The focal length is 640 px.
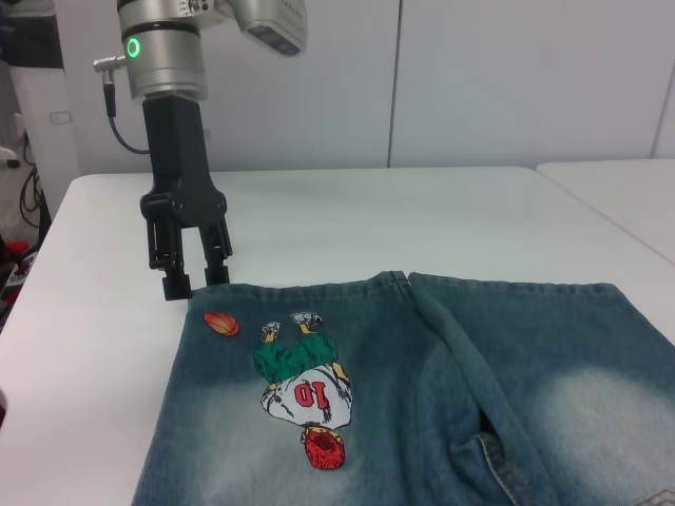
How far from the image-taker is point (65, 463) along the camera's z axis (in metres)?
0.37

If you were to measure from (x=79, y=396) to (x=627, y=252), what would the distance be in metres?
0.51

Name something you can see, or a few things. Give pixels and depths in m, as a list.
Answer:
- pale wall [475, 74]: 0.823 m

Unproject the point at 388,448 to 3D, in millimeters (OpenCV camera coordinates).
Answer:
(27, 117, 386)

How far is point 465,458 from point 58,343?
305mm

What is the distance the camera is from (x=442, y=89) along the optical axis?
2.709 ft

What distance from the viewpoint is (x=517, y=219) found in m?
0.70

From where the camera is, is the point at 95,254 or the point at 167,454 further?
the point at 95,254

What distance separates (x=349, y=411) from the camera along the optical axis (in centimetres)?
41.7

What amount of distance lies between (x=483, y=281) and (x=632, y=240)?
0.652 feet

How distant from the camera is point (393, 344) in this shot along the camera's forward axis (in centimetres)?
48.1

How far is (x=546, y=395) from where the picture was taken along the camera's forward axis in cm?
43.1

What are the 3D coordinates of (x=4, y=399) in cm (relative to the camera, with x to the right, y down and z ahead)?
(-22.0, 9.4, 41.9)

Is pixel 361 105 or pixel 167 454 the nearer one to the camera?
pixel 167 454

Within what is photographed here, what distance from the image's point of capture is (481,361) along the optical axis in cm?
44.1

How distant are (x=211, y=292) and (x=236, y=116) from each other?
1.109 feet

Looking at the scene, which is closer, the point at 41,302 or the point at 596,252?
the point at 41,302

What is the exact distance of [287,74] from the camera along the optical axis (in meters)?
0.79
